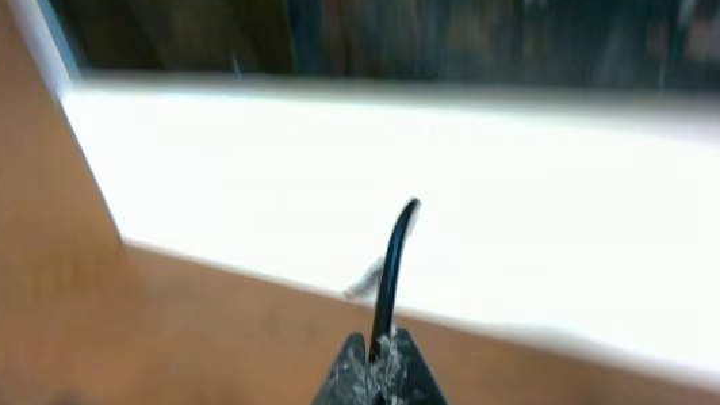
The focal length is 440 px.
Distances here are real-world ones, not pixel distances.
A straight line from point <255, 294> to point <294, 309> would be 10.8cm long.
Point <397, 38> appears at a camera distance of 97.6cm.
The range from the camera to point <294, 309> is 85.9cm.
